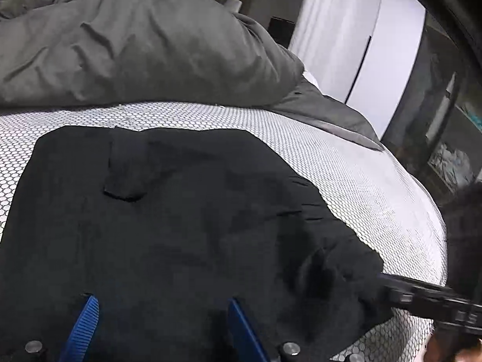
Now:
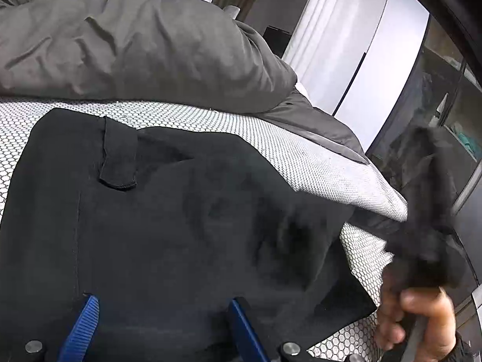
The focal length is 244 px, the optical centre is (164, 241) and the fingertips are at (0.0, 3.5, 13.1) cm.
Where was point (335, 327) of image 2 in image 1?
[354, 335]
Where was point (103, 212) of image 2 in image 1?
[108, 222]
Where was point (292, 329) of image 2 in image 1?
[305, 335]
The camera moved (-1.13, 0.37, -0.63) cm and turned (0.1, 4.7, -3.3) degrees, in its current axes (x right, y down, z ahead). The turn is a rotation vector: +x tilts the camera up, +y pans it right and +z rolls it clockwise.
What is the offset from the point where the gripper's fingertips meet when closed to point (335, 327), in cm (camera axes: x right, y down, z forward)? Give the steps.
In image 1: (354, 335)
Lens distortion: too large to triangulate
Depth by eye: about 15.8 cm
Right of the camera: about 14.4 cm
Down from the camera: about 7.3 cm
Offset = (right, down, depth) - fingertips = (14.4, 7.3, 15.8) - (0.0, 3.5, 13.1) = (14.4, 3.8, 2.7) cm
Between the fingers? no
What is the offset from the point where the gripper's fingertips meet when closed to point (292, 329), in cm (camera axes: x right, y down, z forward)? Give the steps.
In image 1: (305, 335)
Lens distortion: too large to triangulate
Depth by eye: about 14.9 cm
Right of the camera: about 9.2 cm
Down from the camera: about 6.3 cm
Offset = (right, down, depth) - fingertips = (9.2, 6.3, 14.9) - (0.0, 3.5, 13.1) = (9.2, 2.8, 1.8) cm
Between the fingers? no
